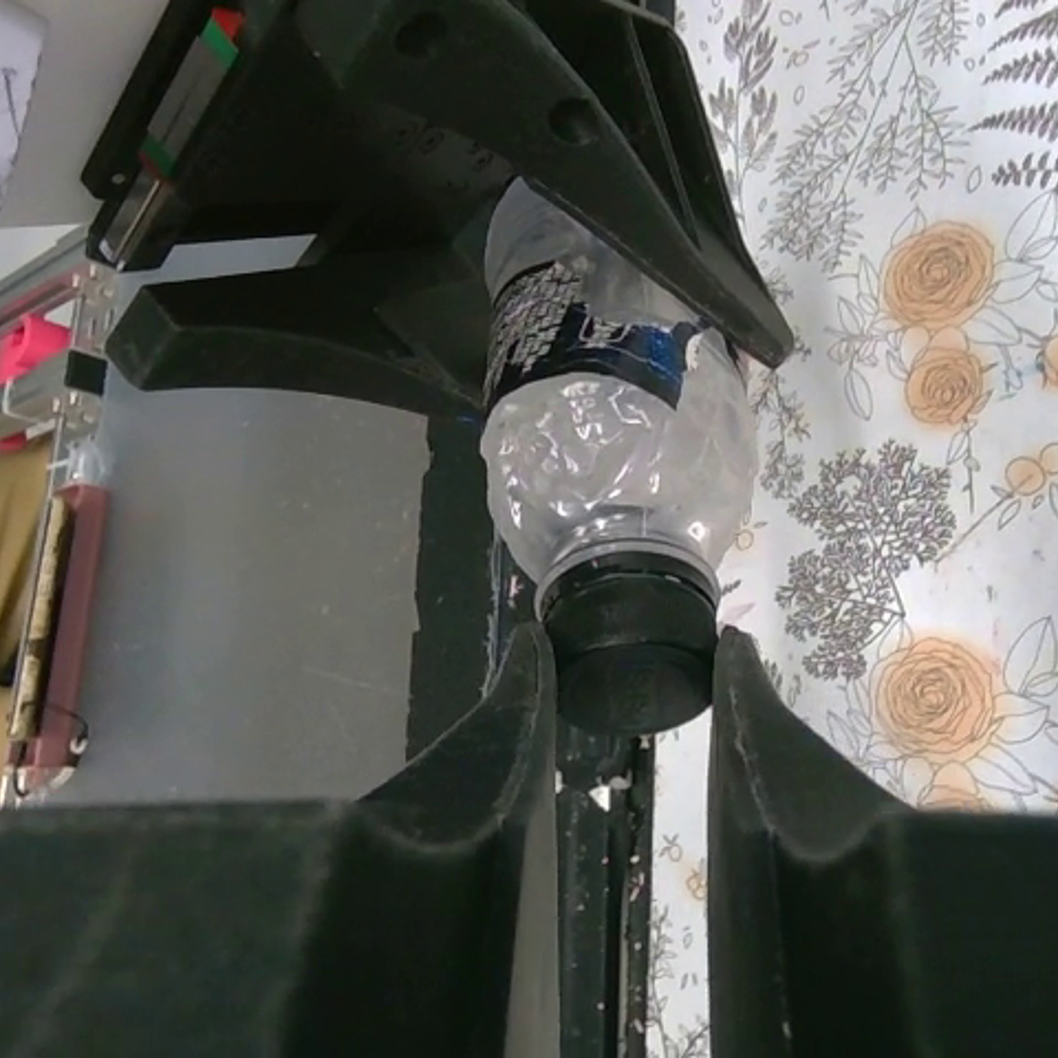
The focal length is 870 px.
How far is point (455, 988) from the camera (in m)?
0.061
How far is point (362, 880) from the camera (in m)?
0.044
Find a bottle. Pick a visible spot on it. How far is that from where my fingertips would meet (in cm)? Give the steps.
Where the fingertips would meet: at (645, 650), depth ≈ 14.9 cm
Bottle: at (620, 424), depth ≈ 15.4 cm
Forward = object depth − fingertip depth = 15.4 − 14.9 = 0.5 cm
Right of the fingertips ≈ -0.4 cm
Down from the fingertips ≈ -3.9 cm
Distance = √(forward² + right² + down²) = √(0.5² + (-0.4)² + (-3.9)²) = 4.0 cm
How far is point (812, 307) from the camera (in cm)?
33.0
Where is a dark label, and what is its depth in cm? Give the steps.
Position in the image: (547, 336)
Edge pixels: (491, 337), (692, 335)
Size in pixels = √((692 − 491)² + (337 − 335)²) = 201 px
Physical size ≈ 4.1 cm
Depth = focal length × physical size / size in pixels = 870 × 4.1 / 201 = 17.7 cm
